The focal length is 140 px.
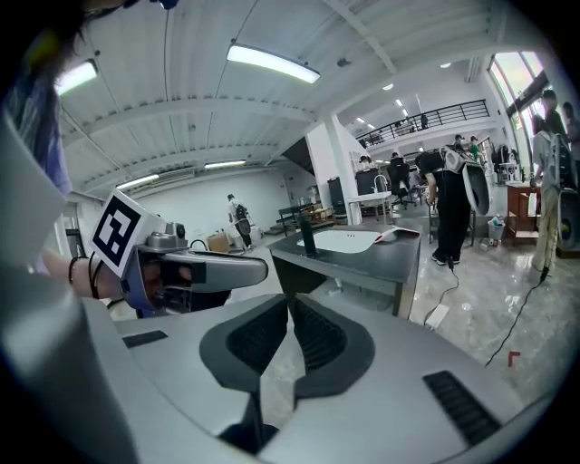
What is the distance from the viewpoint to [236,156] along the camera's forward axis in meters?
3.783

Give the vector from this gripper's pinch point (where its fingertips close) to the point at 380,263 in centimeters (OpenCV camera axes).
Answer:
(28.7, 6.1, 27.9)

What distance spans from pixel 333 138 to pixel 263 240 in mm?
3493

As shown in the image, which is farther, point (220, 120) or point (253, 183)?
point (253, 183)

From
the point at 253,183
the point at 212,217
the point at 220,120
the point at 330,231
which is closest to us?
the point at 330,231

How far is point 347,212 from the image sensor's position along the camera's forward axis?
8.499ft

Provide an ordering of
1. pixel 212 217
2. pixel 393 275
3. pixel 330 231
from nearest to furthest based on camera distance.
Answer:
pixel 393 275 < pixel 330 231 < pixel 212 217

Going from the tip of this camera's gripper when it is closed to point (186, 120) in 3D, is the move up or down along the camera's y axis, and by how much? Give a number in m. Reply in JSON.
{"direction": "up", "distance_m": 1.862}

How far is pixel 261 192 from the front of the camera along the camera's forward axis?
500.1cm

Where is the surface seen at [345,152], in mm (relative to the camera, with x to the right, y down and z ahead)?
(1079, -1508, 2459)

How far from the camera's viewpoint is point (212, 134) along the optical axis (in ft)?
7.669

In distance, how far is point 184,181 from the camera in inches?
137.33

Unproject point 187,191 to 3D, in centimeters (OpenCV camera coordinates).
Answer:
(-338.4, -116.1, 372.7)

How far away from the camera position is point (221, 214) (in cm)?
432.2

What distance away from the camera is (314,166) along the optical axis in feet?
10.797

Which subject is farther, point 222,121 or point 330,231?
point 222,121

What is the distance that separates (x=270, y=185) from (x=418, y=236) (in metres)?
5.168

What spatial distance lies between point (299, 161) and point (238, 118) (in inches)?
104.20

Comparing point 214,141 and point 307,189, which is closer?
point 214,141

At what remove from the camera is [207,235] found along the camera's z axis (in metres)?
4.093

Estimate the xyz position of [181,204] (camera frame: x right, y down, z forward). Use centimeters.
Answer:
(-351.7, -74.2, 365.9)

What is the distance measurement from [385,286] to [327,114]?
125.94 inches

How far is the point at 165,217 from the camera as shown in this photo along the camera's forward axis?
339.7 centimetres

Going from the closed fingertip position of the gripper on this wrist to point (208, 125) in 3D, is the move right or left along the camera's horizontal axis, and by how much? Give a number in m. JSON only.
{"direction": "left", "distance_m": 1.573}

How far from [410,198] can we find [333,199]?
2.028 m

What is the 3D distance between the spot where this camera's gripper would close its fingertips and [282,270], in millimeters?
855

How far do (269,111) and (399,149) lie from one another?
655.6cm
